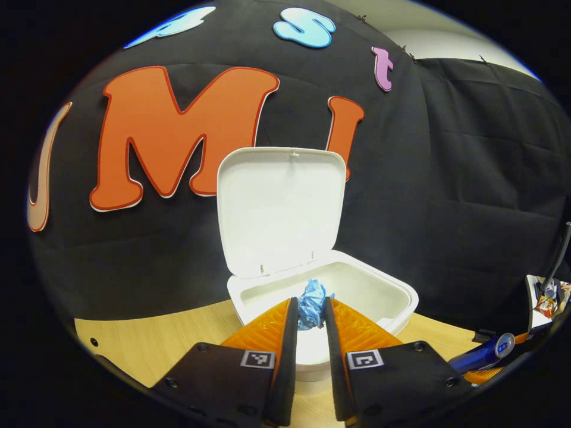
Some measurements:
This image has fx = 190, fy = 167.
Who's farther from the camera here, the blue crumpled paper located at (311, 294) or the white bin located at (401, 298)?

The white bin

Please report the distance between the lens and the spot at (161, 153). (in cm)

28.0 centimetres

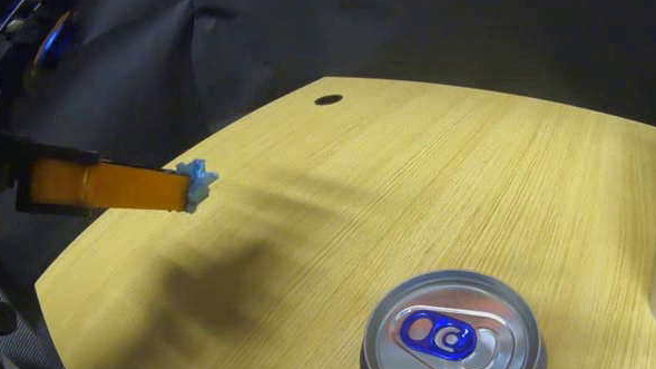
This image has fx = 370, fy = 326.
Who's farther from the camera here, the blue pop can located at (453, 348) or the spot at (364, 243)?

The spot at (364, 243)

Please report the distance between the lens and the spot at (358, 170). (in cm)

38.7 centimetres

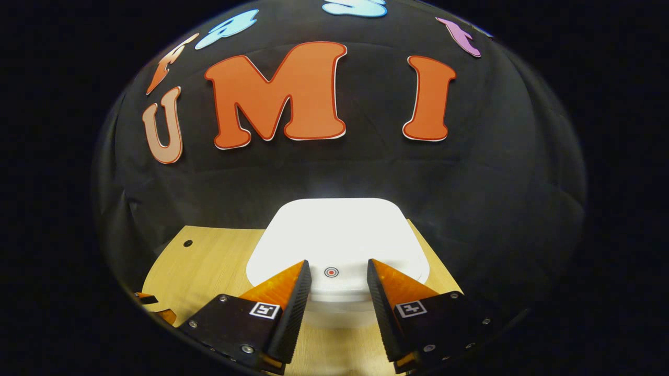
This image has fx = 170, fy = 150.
Who's farther from the camera here, the lid located at (339, 235) or the spot at (475, 181)?

The spot at (475, 181)

Please report the distance between the lens and the spot at (293, 137). (in cm)

37.1 centimetres

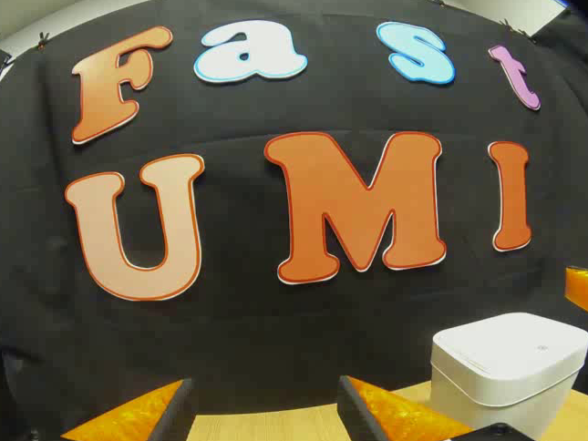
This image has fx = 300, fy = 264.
Please report the distance between the lens and the spot at (302, 378). (in cm)

54.8 centimetres

